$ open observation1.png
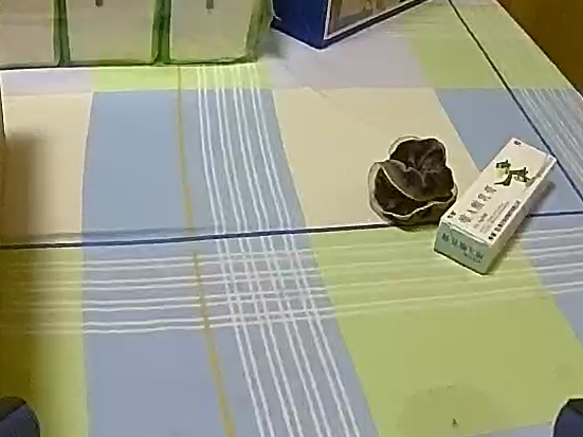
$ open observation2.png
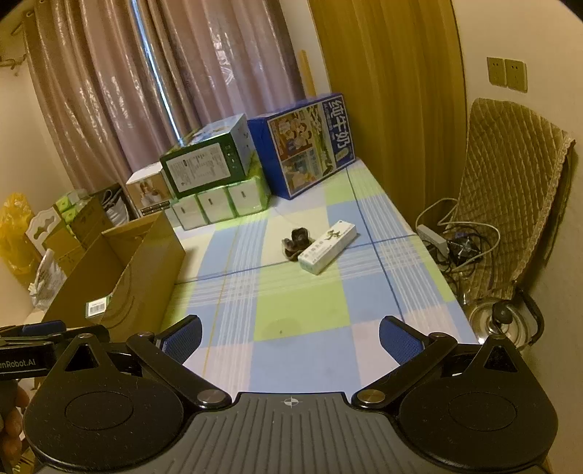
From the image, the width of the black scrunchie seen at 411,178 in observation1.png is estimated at fifty-nine millimetres.
